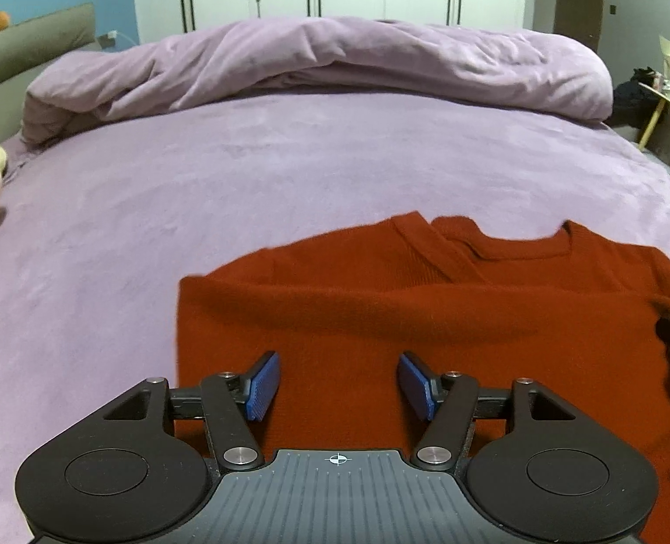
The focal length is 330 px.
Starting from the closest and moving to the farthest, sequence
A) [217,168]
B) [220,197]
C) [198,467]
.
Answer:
[198,467] → [220,197] → [217,168]

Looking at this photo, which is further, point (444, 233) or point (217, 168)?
point (217, 168)

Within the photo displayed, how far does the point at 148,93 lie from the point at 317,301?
68.6cm

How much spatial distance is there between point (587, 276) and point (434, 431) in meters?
0.21

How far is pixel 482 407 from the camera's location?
0.09 metres

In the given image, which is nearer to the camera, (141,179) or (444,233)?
(444,233)

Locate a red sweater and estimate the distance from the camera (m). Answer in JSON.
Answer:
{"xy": [424, 316], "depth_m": 0.170}

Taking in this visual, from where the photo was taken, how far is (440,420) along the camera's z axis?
74mm

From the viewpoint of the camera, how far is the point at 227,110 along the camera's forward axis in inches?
20.58

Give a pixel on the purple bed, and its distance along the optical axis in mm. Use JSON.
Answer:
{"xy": [248, 176], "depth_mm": 319}

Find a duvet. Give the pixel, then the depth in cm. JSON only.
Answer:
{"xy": [318, 62], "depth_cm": 54.3}

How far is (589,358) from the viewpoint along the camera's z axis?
0.14 meters

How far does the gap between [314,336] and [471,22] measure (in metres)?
2.00

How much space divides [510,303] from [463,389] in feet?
0.32

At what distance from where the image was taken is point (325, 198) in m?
0.28

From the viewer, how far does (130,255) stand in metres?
0.24

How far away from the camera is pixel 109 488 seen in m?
0.04

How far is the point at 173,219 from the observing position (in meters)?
0.27

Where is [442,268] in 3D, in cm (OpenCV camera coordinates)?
(6.6, -0.3, 19.5)

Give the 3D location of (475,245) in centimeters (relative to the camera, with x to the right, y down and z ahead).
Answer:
(9.6, -1.8, 20.9)
